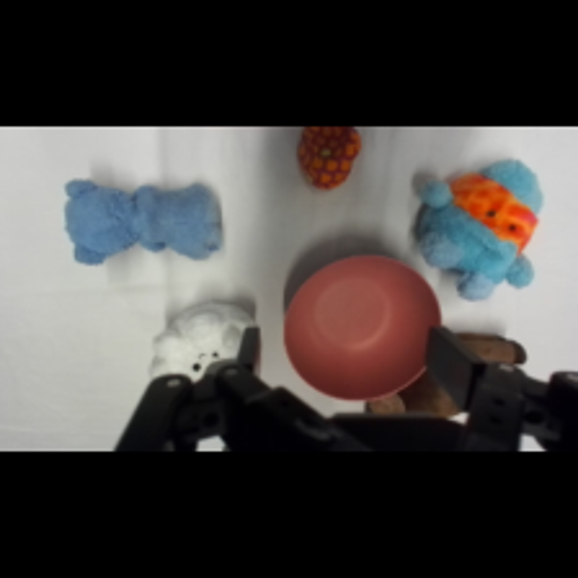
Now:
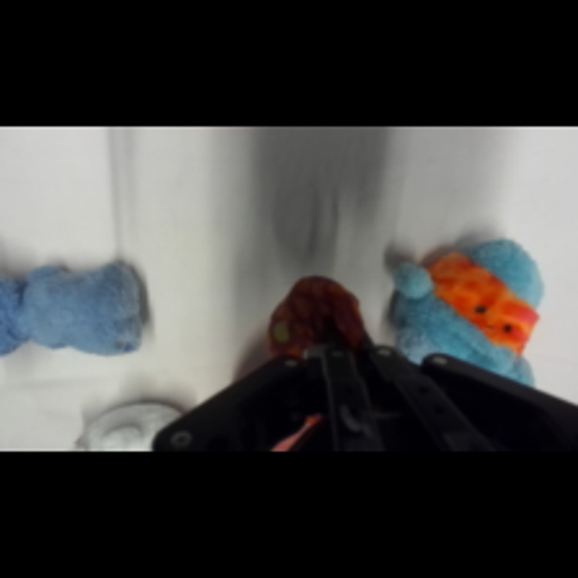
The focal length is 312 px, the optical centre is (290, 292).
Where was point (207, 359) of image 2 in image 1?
[266, 268]
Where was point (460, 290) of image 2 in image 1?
[474, 198]
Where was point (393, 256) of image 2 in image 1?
[419, 176]
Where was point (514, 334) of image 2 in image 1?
[517, 232]
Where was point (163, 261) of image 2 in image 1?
[234, 184]
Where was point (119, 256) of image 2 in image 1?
[200, 180]
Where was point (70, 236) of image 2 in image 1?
[163, 162]
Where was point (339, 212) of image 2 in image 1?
[376, 142]
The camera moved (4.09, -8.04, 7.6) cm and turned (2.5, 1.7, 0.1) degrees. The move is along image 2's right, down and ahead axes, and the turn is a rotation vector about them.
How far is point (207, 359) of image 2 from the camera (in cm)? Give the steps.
Match in image 1: (266, 268)
Lens distortion: small
Without the rotation = (266, 268) rotated by (-2.5, -1.7, -0.1) degrees = (257, 282)
Shift in y = 282 − 359 = -77 px
Pixels from centre = 282 − 292 = -10 px
Depth = (focal length × move down − pixels from centre × move ahead) ÷ shift = (312 × (-8.04) − (-10) × 7.6) ÷ (-77) = (-2508.48 − (-76)) ÷ (-77) = -2432.48 ÷ (-77) = 31.6 cm
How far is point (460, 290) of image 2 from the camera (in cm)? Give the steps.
Match in image 1: (474, 198)
Lens distortion: small
Without the rotation = (474, 198) rotated by (-2.5, -1.7, -0.1) degrees = (459, 214)
Shift in y = 214 − 290 = -76 px
Pixels from centre = 214 − 292 = -78 px
Depth = (focal length × move down − pixels from centre × move ahead) ÷ shift = (312 × (-8.04) − (-78) × 7.6) ÷ (-76) = (-2508.48 − (-592.8)) ÷ (-76) = -1915.68 ÷ (-76) = 25.2 cm
